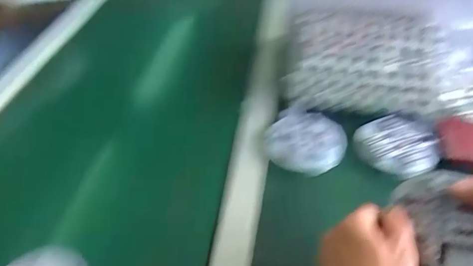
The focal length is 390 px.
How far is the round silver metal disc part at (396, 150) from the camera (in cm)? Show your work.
Edges: (354, 146), (439, 146)
True size ~ 12.5 cm
Size in pixels = 439 - 354 = 85 px
Distance = focal length * true size / size in pixels = 390 * 12.5 / 85 = 57.4 cm
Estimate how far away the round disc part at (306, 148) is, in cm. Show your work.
Edges: (264, 143), (347, 143)
True size ~ 12.2 cm
Size in pixels = 347 - 264 = 83 px
Distance = focal length * true size / size in pixels = 390 * 12.2 / 83 = 57.3 cm
